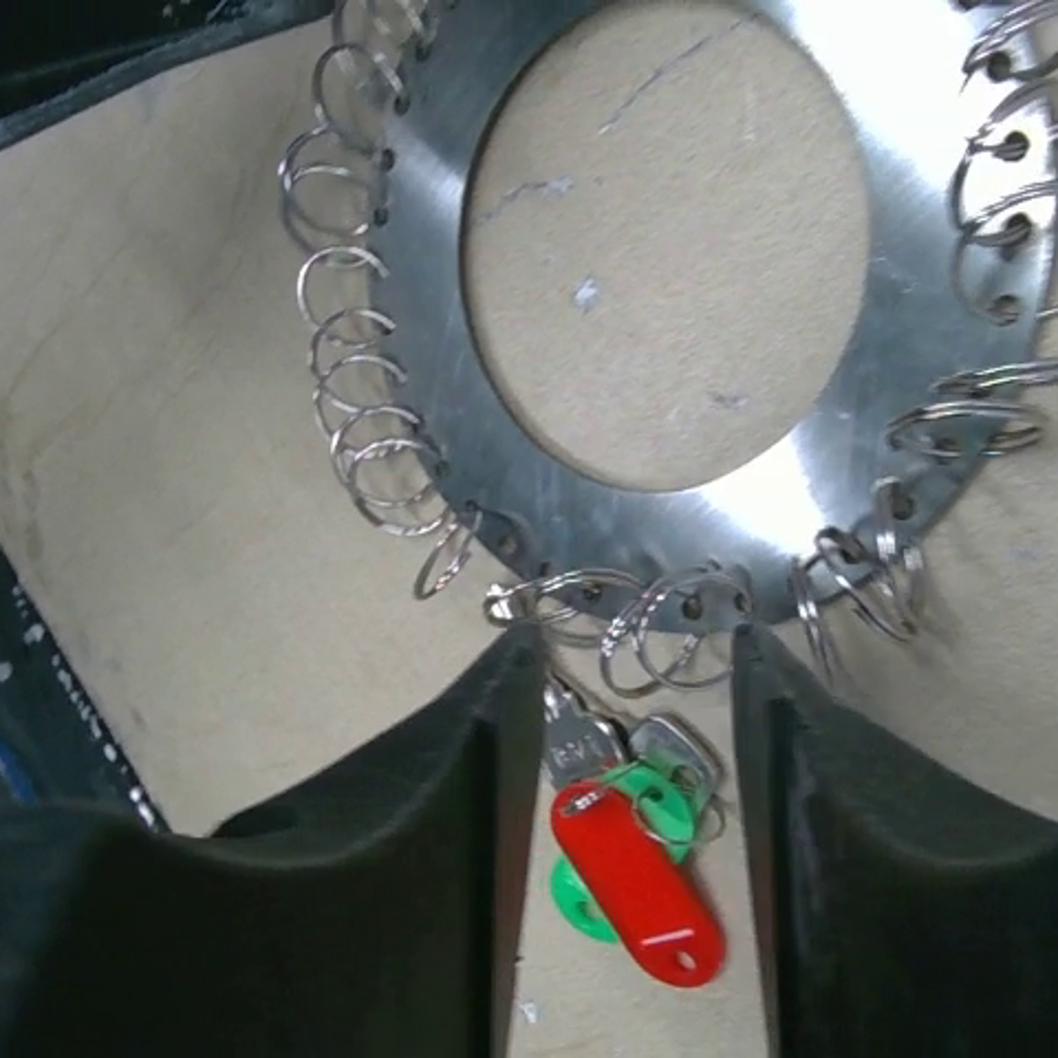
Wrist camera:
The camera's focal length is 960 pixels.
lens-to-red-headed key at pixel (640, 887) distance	0.191 meters
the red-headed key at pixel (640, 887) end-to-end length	0.049 meters
